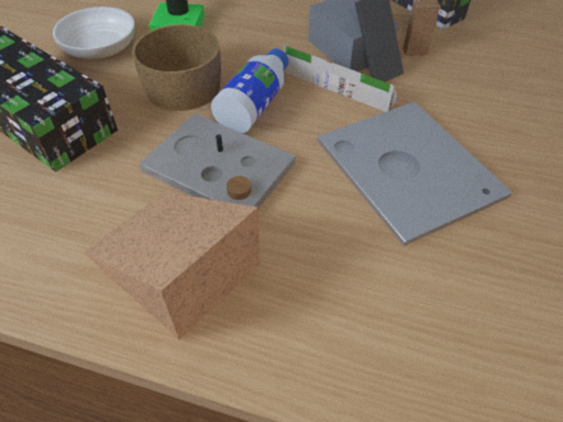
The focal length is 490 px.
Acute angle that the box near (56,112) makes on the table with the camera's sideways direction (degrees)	38
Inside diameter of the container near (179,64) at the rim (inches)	3.9
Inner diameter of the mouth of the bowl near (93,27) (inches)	4.1
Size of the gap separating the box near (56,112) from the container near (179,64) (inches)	2.2
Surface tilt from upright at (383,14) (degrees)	33
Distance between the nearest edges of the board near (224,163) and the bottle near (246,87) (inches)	0.2
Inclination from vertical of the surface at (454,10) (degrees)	1
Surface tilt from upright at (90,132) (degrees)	0
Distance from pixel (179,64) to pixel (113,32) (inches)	5.3
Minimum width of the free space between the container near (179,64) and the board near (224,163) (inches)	0.8
